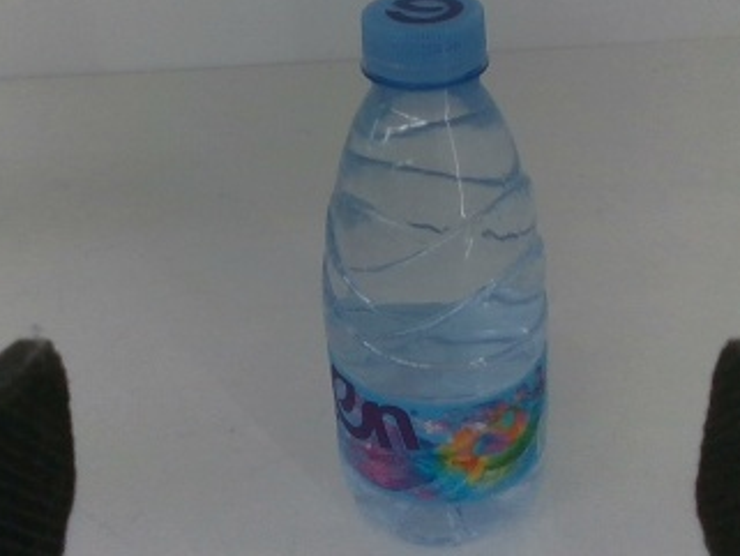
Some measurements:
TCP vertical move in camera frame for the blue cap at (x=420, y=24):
up
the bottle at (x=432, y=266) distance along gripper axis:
141 millimetres
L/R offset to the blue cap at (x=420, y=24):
14 millimetres to the right
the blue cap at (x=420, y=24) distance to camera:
249 millimetres
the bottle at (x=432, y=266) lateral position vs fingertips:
19 millimetres to the right
